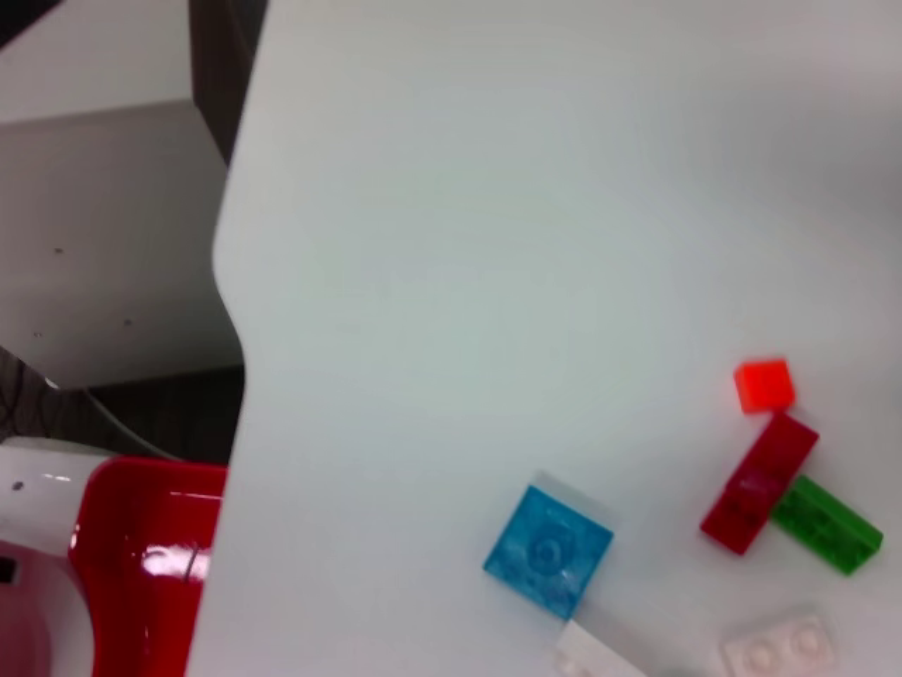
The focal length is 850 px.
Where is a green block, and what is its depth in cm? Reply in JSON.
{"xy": [809, 514], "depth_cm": 28.1}
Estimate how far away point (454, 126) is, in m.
0.351
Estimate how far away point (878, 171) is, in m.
0.337
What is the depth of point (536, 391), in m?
0.304
